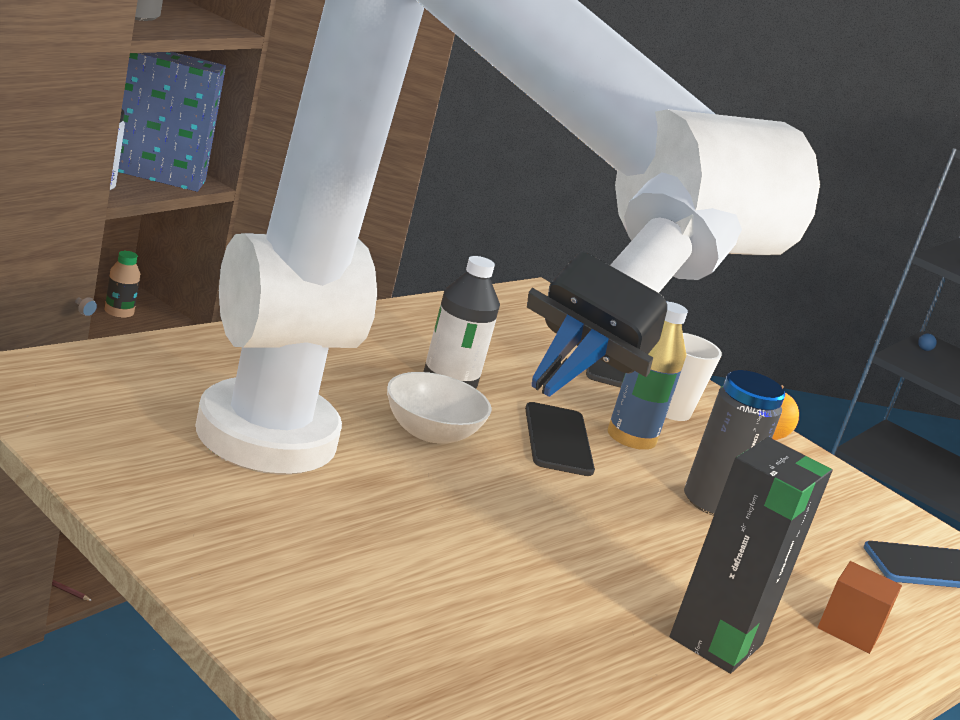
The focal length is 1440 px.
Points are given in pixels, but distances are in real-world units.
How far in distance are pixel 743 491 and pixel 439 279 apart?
2769mm

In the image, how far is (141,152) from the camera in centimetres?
226.0

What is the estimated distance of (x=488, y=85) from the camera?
3737 millimetres

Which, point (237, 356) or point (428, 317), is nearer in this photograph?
point (237, 356)

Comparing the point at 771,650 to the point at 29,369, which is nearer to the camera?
the point at 771,650

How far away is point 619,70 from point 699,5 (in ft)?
8.876

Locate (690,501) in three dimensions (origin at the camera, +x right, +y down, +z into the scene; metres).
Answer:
(0.227, 0.153, 1.556)

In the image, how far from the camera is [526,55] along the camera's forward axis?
114.5cm

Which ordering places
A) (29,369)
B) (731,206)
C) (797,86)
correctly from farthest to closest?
(797,86) > (29,369) > (731,206)

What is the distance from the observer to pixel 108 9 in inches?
76.81

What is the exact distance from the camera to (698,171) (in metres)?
1.073

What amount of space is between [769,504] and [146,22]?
1.327 metres

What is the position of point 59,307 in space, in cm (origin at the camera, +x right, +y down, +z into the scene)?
(-62.0, -7.7, 212.4)

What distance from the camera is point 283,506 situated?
135.3 cm

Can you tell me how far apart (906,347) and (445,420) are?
1.999m

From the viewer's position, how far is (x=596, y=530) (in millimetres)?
1456

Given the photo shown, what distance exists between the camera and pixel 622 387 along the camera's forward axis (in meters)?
1.640
